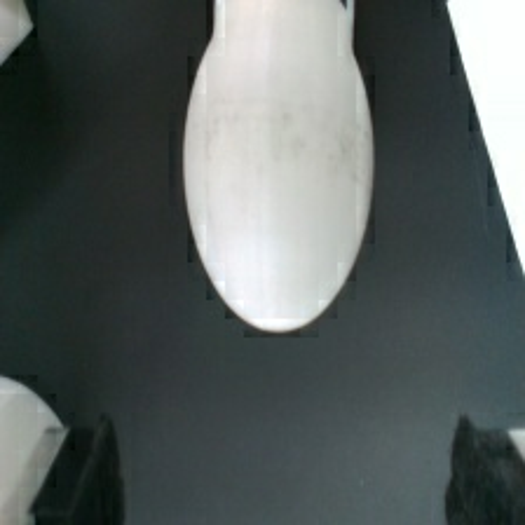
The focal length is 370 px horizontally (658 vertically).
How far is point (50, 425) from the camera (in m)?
0.154
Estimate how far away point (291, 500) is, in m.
0.161
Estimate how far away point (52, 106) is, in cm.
14.9
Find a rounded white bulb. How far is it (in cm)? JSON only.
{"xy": [282, 176], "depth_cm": 9.3}
